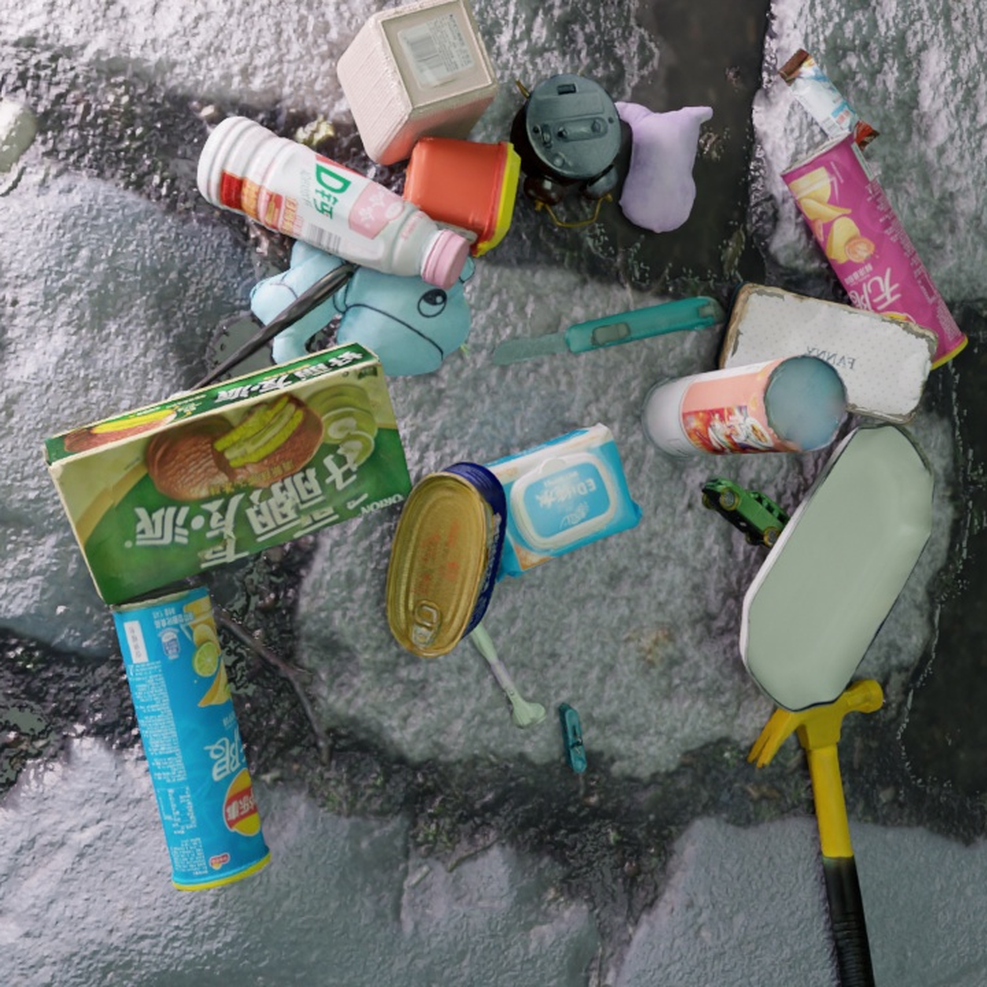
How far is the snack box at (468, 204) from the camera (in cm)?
96.4
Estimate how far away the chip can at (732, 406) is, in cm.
96.9
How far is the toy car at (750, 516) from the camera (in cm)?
107.0
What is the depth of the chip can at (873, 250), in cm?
109.1
